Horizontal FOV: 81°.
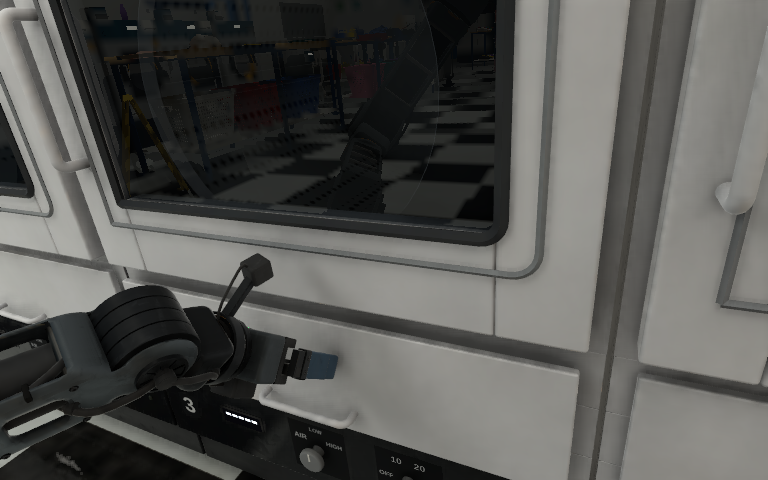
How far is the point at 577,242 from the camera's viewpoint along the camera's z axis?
14.71 inches

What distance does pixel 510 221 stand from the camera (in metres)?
0.39

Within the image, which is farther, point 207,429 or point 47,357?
point 207,429

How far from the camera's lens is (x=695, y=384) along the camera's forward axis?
1.337 ft

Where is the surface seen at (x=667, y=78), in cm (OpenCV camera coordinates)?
(20.8, -11.9, 33.2)

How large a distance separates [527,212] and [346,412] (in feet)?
1.23

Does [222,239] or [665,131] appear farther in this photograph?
[222,239]

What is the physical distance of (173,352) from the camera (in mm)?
353

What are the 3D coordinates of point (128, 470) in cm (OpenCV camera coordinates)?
(-52.2, 47.1, 92.3)

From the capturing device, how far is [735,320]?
0.35m

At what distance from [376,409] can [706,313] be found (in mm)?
375

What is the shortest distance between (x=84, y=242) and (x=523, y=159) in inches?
26.15

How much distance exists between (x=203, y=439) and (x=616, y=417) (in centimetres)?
78.8

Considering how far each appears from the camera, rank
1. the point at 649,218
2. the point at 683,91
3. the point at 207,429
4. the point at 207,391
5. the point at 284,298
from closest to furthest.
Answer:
the point at 683,91 → the point at 649,218 → the point at 284,298 → the point at 207,391 → the point at 207,429

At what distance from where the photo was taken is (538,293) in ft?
1.33

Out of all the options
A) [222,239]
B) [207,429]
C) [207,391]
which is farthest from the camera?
[207,429]

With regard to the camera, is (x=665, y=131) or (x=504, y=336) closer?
(x=665, y=131)

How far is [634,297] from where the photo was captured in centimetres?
40.6

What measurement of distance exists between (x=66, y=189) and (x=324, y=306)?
1.407 feet

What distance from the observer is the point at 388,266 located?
0.47m

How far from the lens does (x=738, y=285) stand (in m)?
0.34

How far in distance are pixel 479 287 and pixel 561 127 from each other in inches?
6.41

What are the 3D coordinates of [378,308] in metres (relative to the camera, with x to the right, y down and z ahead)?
(-0.006, 0.075, 0.494)
